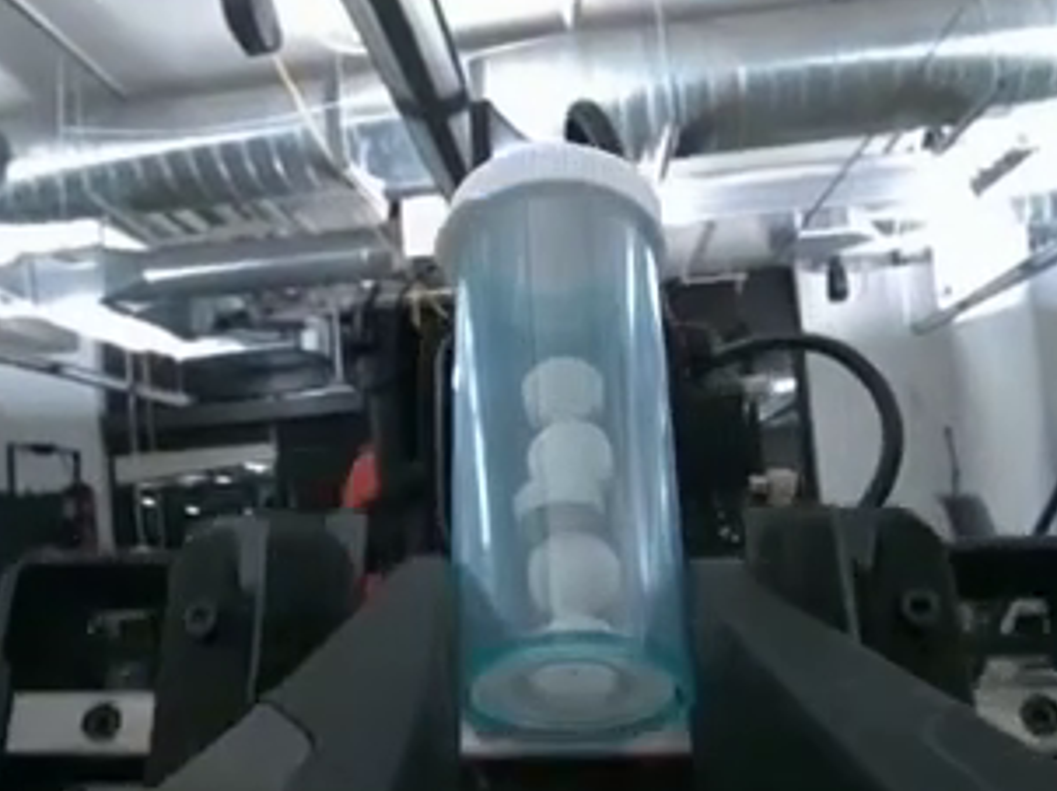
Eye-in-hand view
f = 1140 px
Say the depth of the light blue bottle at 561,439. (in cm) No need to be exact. That's 11 cm.
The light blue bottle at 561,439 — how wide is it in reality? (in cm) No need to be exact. Best guess: 2 cm.
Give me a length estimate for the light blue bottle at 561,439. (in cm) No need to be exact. About 6 cm.
